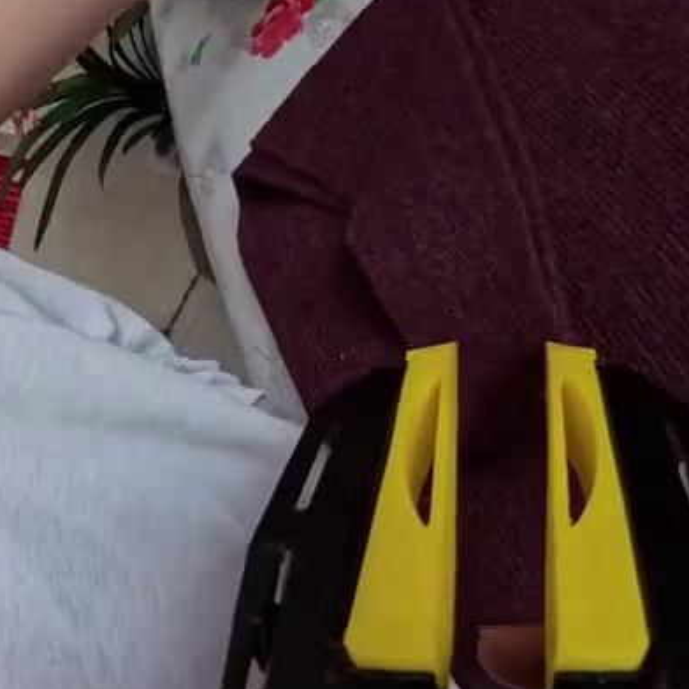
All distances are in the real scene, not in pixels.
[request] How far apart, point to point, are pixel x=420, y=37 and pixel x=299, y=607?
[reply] 0.218m
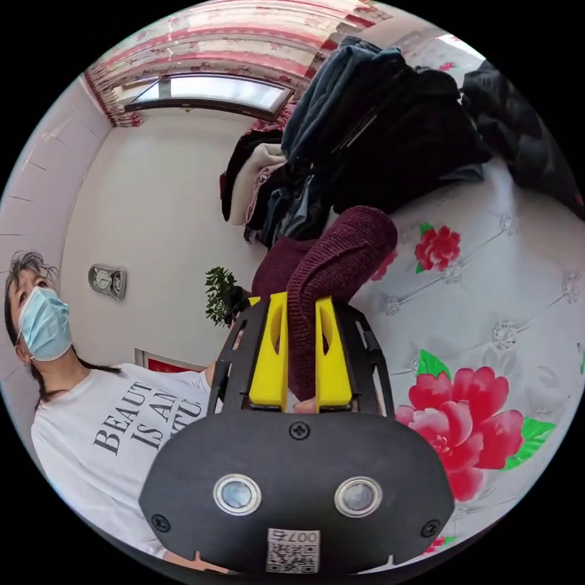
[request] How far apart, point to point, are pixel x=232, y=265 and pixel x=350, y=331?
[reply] 1.427m
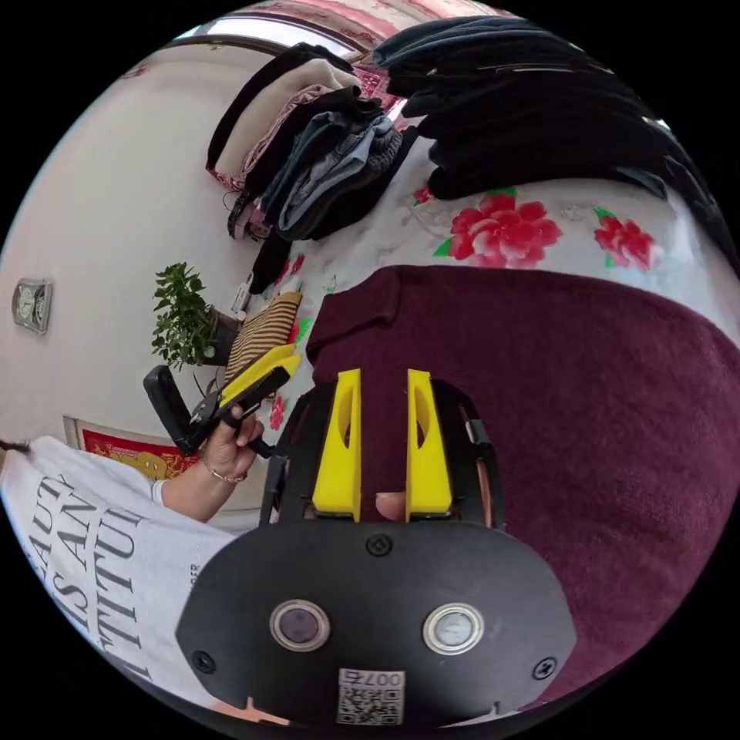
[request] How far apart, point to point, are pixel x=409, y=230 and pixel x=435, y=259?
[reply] 0.088m
